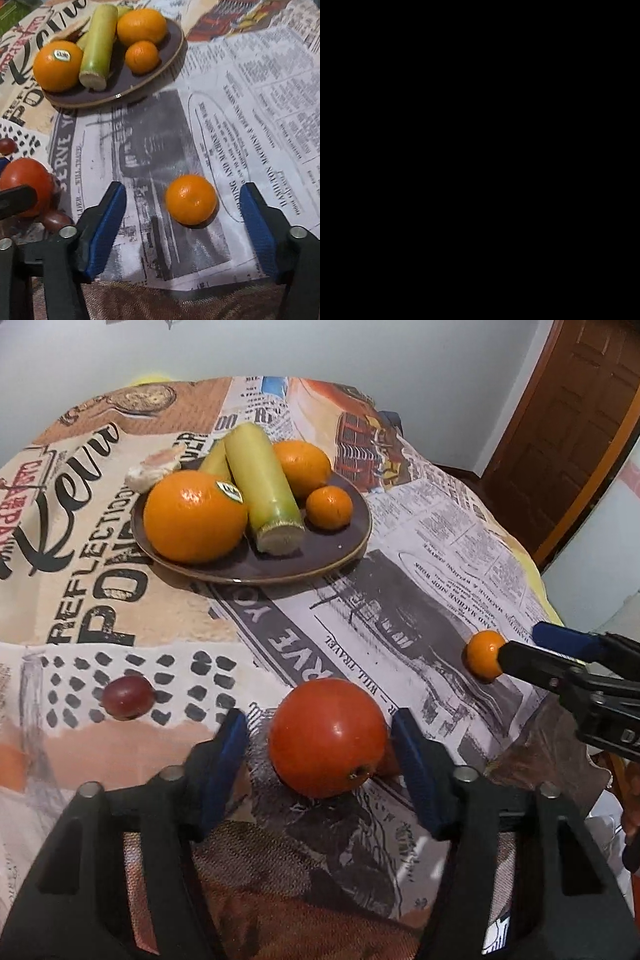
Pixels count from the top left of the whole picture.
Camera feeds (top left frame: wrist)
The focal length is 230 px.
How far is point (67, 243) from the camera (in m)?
0.07
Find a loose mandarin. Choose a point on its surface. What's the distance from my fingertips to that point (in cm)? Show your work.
Where the fingertips would meet: pixel (183, 194), depth: about 12.9 cm
Loose mandarin: pixel (191, 200), depth: about 13.6 cm
Ahead = object depth - fingertip depth = 13.6 - 12.9 = 0.7 cm
Right of the fingertips: about 0.5 cm
Down from the fingertips: about 0.6 cm
Total distance = sqrt(ahead^2 + right^2 + down^2) = sqrt(0.7^2 + 0.5^2 + 0.6^2) = 1.0 cm
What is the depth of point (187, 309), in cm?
11.4
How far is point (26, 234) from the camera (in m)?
0.14
